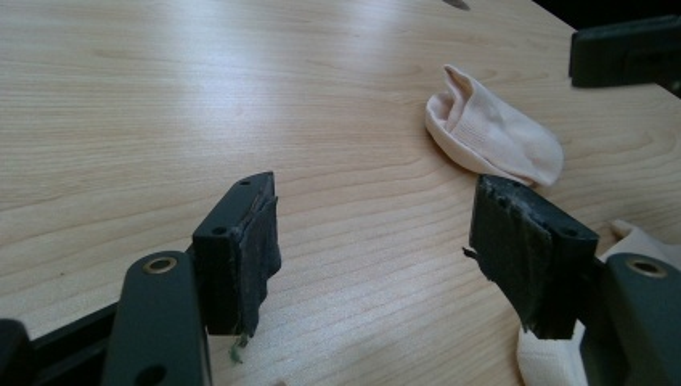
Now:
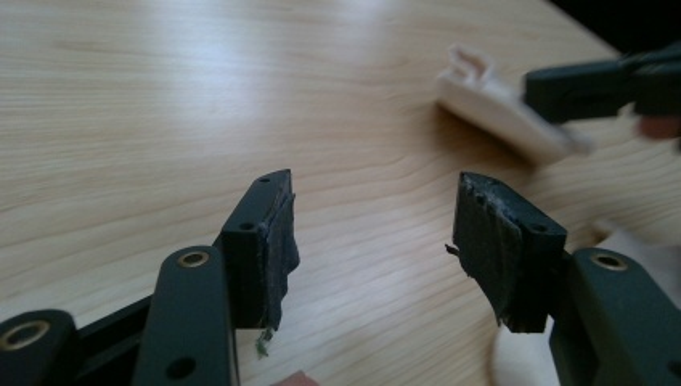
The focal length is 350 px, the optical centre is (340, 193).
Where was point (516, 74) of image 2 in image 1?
[528, 81]
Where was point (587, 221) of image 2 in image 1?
[605, 221]
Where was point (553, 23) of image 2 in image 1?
[561, 35]
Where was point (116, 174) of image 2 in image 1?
[149, 169]
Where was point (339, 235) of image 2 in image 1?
[361, 229]
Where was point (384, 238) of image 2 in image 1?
[405, 233]
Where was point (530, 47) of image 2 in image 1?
[540, 57]
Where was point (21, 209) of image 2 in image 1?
[64, 199]
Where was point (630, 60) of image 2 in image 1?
moved
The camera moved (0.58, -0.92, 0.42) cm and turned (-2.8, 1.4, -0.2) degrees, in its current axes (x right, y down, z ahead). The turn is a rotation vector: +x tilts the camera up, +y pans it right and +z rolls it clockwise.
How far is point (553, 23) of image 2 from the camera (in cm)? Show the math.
Match in image 1: (561, 35)
Lens distortion: small
Corrected for the turn = (561, 35) rotated by (2.8, -1.4, 0.2) degrees = (555, 17)
Disparity in y = 17 - 23 = -6 px, too small to triangulate
Estimated depth ≈ 48.9 cm
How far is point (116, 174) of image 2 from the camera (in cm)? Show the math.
Match in image 1: (149, 169)
Lens distortion: small
Corrected for the turn = (149, 169) rotated by (2.8, -1.4, 0.2) degrees = (137, 151)
Disparity in y = 151 - 174 = -23 px
Pixels from centre = 151 - 193 = -42 px
Depth = (focal length · move down - pixels from centre · move ahead) / disparity = (350 · (-0.92) - (-42) · 0.42) / (-23) = (-322 - (-17.64)) / (-23) = -304.36 / (-23) = 13.2 cm
